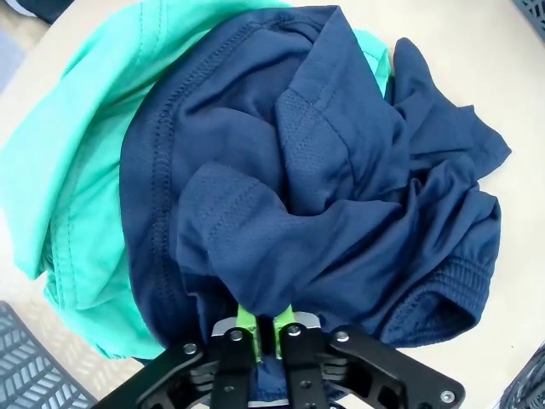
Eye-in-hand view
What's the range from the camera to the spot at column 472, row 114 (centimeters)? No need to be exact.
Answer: ~20 centimeters
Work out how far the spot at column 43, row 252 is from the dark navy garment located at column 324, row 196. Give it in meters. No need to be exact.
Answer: ~0.13 meters
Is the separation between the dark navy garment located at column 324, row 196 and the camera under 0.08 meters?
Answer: no
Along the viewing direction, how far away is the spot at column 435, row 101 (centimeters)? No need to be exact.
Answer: ~19 centimeters
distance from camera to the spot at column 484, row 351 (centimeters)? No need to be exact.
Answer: ~22 centimeters
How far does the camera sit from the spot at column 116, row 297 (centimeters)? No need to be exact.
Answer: ~13 centimeters
